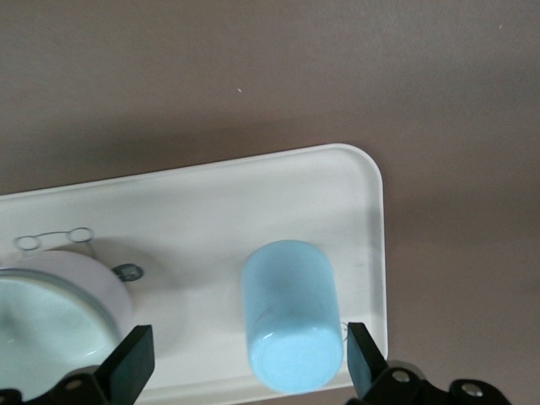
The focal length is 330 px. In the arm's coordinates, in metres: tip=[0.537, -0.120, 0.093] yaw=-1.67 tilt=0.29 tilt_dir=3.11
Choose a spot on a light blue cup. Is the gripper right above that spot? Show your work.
Light blue cup: pixel (291, 311)
Going straight down, the gripper lands at: (256, 242)
Offset right in the image ≈ 0.021 m
Offset up in the image ≈ -0.008 m
Image right, in the arm's axes = (cos(yaw), sin(yaw)) = (cos(-1.67), sin(-1.67)) = (-0.099, -0.995)
Image up, in the arm's axes = (-sin(yaw), cos(yaw)) = (0.995, -0.099)
Move = offset right × image right + offset up × image up = 0.021 × (-0.099, -0.995) + (-0.008) × (0.995, -0.099) = (-0.010, -0.020) m
Goal = tip + move = (0.537, -0.120) + (-0.010, -0.020) = (0.527, -0.140) m
Length of the move = √((-0.010)² + (-0.020)²) = 0.022 m
Lined up (within 0.02 m)? 0.022 ≥ 0.02, so no
